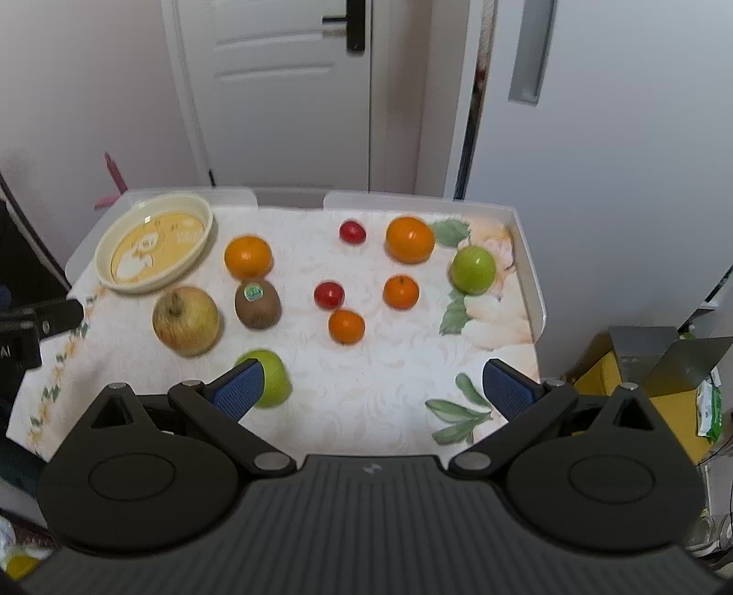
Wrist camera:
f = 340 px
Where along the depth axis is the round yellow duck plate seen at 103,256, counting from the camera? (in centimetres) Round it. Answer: About 39 centimetres.
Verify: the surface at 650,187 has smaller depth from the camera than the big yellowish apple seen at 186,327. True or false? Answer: False.
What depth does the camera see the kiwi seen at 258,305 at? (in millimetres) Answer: About 332 millimetres.
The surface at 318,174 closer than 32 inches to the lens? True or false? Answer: False.
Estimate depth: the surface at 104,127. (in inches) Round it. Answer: About 30 inches.
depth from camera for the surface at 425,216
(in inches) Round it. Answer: About 18 inches.
